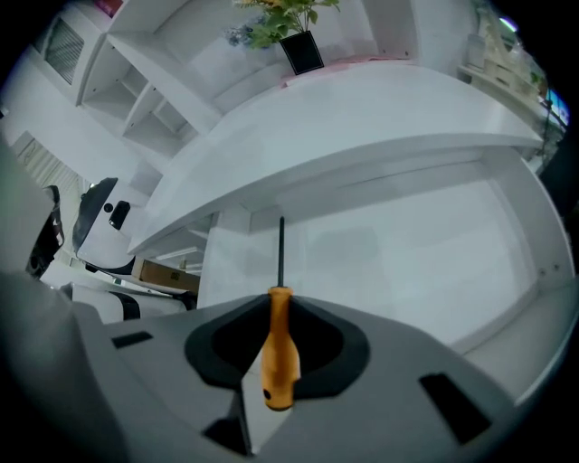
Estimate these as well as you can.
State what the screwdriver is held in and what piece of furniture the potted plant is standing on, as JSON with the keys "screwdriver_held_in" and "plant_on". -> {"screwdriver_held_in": "the gripper", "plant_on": "a white desk or counter top"}
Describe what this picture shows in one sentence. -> A gripper holds a screwdriver with an orange handle over an open, empty white drawer beneath a white curved surface with a potted plant on it.
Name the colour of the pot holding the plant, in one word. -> Black
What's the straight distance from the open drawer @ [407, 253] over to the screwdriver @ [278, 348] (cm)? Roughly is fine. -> Somewhere around 19 centimeters.
